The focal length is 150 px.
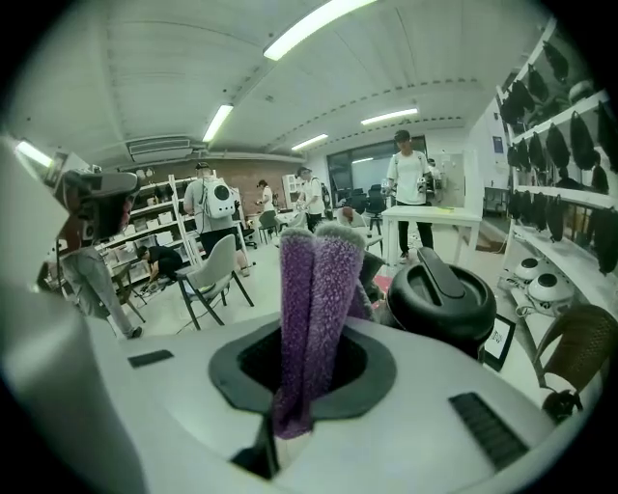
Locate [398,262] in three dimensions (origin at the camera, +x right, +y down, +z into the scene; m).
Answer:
(1.212, 0.283, 1.766)

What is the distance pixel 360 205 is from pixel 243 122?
12.329 feet

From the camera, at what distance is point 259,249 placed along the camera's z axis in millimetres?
3230

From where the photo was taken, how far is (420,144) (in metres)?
3.036

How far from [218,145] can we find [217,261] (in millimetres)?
4112

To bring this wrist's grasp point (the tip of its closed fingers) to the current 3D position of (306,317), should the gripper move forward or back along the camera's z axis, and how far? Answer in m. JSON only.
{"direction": "back", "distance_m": 0.035}

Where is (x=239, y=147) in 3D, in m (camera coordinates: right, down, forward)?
(-2.072, -2.890, 3.740)

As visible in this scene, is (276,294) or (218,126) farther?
(218,126)

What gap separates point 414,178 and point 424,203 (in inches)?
12.05

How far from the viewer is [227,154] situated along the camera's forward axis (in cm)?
334.6

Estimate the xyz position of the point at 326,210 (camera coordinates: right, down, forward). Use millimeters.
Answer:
(363, -605, 2773)

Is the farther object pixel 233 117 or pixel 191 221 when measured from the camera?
pixel 191 221

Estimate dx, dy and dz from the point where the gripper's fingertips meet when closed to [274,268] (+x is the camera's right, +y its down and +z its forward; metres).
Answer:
(-0.507, 0.360, 2.083)

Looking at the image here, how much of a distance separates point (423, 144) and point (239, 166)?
17.670 feet

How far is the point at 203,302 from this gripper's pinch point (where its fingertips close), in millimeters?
1077

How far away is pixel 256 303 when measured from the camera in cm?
143.4

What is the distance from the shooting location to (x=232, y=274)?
4.128ft

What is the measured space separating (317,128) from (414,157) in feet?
9.422

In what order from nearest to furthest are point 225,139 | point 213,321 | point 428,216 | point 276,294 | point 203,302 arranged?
point 203,302, point 428,216, point 213,321, point 276,294, point 225,139

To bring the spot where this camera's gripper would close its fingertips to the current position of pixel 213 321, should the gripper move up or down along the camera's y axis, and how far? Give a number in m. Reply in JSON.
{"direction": "down", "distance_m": 0.733}

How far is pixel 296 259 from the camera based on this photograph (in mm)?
69

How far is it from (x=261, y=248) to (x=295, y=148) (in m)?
3.034

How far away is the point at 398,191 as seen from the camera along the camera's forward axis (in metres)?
1.581

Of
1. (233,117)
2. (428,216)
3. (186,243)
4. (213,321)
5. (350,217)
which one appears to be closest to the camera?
(428,216)

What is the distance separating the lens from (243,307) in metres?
1.384

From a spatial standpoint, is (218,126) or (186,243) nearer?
(218,126)

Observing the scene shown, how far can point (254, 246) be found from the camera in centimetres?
340.8
